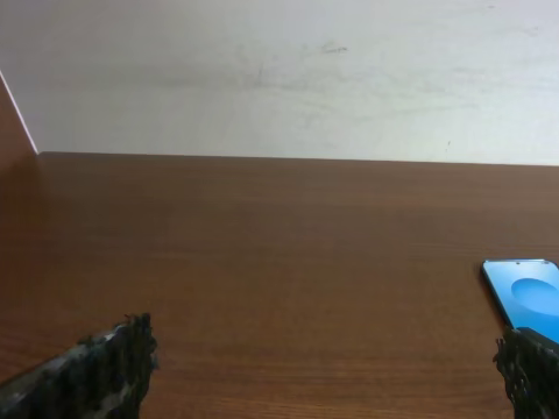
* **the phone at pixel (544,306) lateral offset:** 18.5cm right
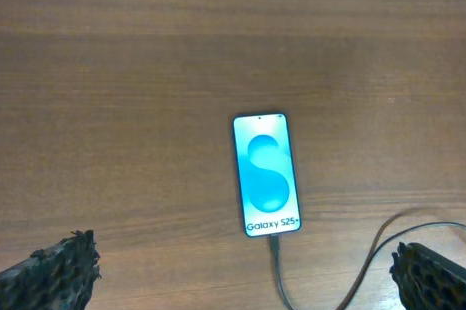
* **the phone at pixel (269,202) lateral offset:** 2.4cm right
